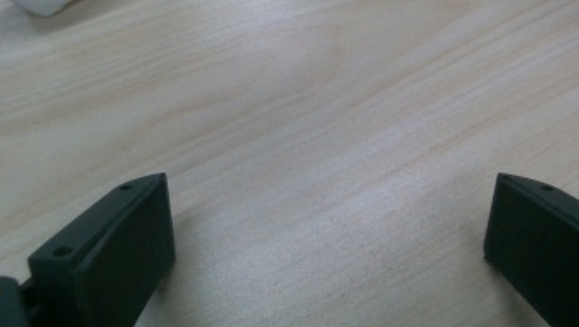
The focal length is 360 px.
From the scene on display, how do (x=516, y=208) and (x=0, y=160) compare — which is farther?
(x=0, y=160)

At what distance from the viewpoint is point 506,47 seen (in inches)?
5.36

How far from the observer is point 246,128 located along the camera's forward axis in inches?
4.69

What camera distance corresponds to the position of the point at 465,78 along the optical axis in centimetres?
12.9

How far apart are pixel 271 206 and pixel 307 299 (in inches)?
1.10

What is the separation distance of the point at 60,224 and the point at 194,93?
0.190ft

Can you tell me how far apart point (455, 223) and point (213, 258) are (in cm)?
7.0

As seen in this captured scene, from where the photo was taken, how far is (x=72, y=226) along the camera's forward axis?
0.209 feet

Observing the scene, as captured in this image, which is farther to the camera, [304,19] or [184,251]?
[304,19]

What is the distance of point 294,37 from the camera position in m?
0.139

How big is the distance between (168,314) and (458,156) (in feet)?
0.317

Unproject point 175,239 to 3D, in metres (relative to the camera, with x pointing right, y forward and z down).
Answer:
(-0.032, 0.101, 0.022)

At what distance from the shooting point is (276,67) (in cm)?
13.2

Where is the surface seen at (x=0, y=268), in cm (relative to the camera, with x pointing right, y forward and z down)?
(-7.9, 9.8, 2.9)

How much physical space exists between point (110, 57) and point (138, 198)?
0.085 metres

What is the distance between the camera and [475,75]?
0.425 feet

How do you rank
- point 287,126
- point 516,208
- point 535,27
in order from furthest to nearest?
point 535,27 → point 287,126 → point 516,208

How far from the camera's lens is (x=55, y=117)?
0.399 ft

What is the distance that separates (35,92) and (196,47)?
0.058m

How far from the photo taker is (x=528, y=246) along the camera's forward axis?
0.074 meters

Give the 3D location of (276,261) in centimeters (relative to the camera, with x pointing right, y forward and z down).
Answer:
(-0.4, 9.8, 2.7)

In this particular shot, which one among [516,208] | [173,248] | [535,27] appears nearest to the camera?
[516,208]

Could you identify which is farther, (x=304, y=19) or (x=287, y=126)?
(x=304, y=19)
